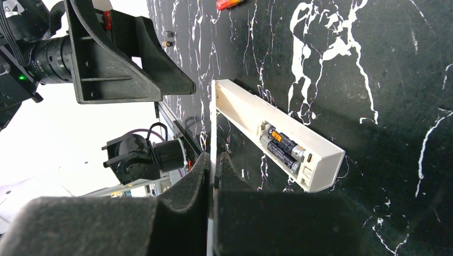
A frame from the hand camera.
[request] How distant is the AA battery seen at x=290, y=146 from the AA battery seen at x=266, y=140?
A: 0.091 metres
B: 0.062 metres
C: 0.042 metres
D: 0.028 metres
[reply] D: 0.028 metres
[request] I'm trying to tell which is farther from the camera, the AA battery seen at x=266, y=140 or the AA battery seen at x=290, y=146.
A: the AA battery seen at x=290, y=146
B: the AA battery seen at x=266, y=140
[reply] B: the AA battery seen at x=266, y=140
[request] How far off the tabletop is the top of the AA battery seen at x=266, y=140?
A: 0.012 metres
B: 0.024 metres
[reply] B: 0.024 metres
